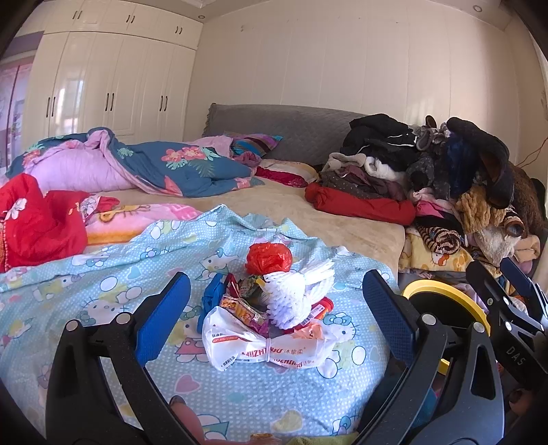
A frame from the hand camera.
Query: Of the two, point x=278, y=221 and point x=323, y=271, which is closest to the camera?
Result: point x=323, y=271
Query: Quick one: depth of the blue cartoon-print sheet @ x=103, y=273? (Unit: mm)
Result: roughly 288 millimeters
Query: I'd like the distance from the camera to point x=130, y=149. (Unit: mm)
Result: roughly 897 millimeters
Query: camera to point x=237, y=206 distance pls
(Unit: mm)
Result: roughly 843 millimeters
